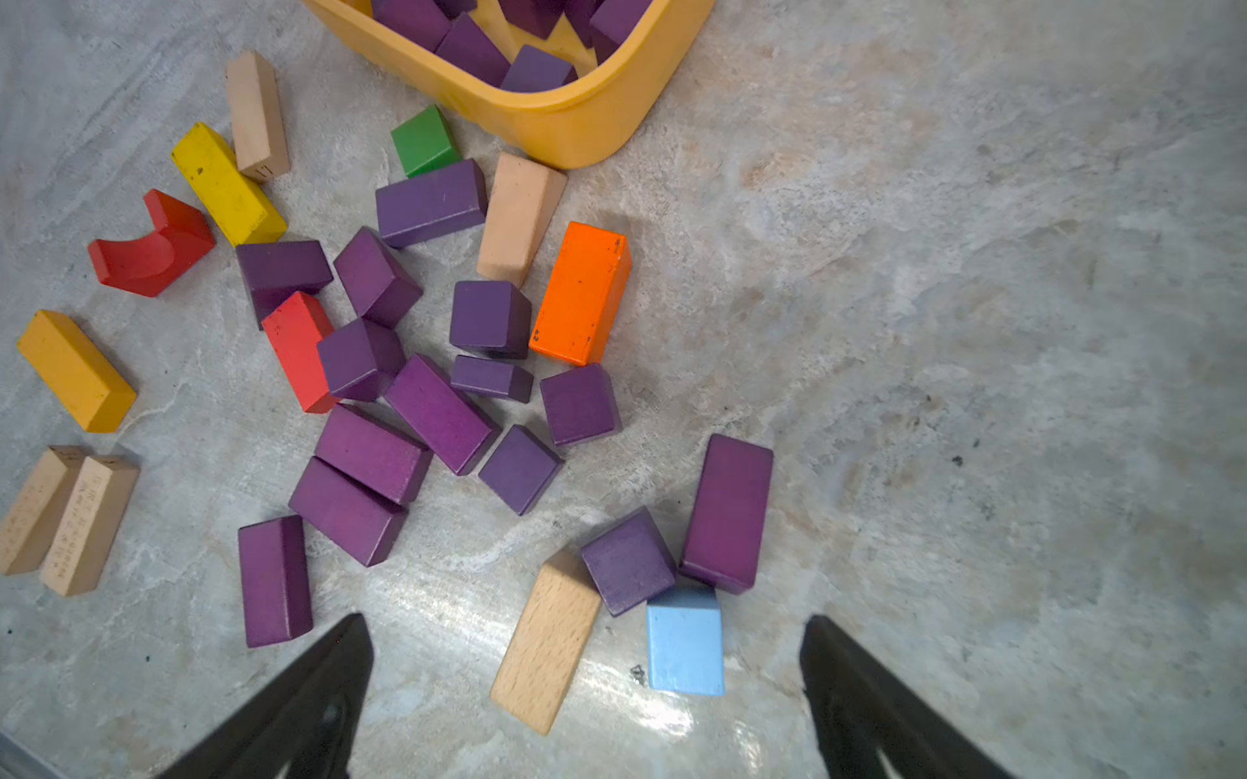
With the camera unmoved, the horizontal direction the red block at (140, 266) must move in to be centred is right.
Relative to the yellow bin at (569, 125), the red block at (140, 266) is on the left in the image.
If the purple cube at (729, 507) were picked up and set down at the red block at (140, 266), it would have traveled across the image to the left.
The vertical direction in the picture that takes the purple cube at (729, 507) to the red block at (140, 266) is up.
